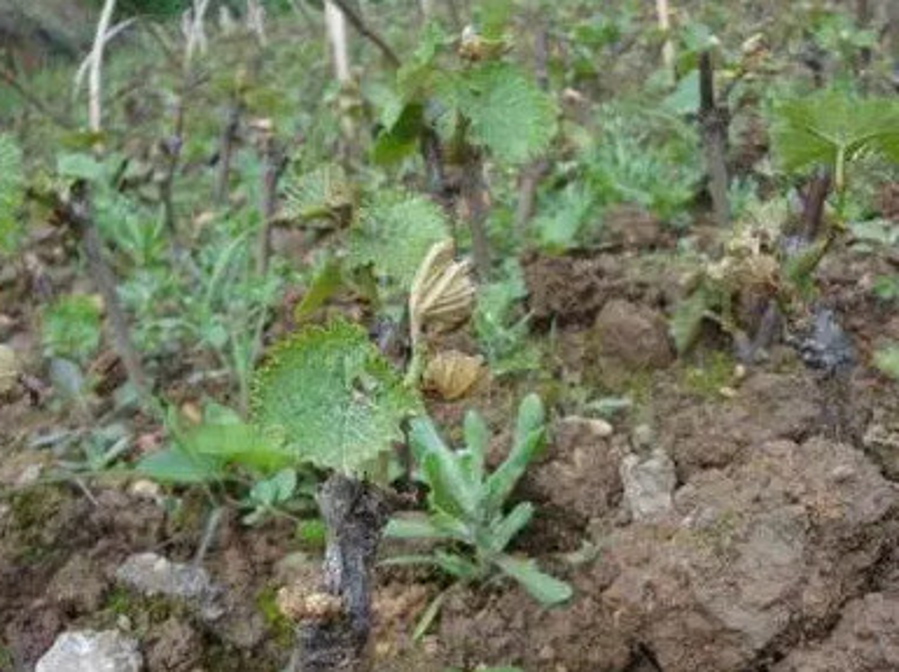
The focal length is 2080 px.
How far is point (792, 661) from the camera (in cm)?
65.8
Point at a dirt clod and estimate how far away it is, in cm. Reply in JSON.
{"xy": [750, 561], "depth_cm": 68.4}
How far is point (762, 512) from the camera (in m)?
0.69
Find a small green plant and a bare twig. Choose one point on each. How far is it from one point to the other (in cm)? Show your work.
Small green plant: pixel (477, 502), depth ≈ 74.6 cm
Bare twig: pixel (108, 290), depth ≈ 86.0 cm
Offset across the image ≈ 17.1 cm
Depth offset = 86.0 - 74.6 = 11.4 cm
Straight-line distance = sqrt(offset across the image^2 + depth offset^2) = sqrt(17.1^2 + 11.4^2) = 20.6 cm
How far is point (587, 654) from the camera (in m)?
0.71
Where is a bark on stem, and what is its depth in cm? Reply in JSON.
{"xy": [309, 661], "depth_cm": 60.8}
